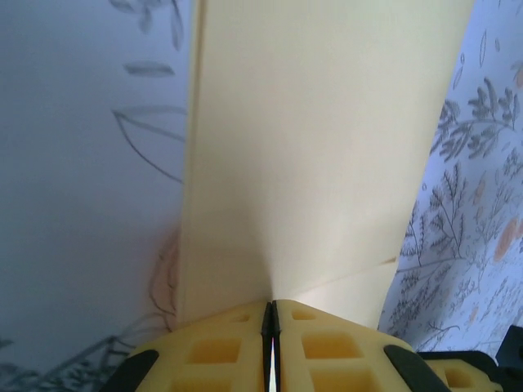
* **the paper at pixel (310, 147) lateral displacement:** 1 cm right.
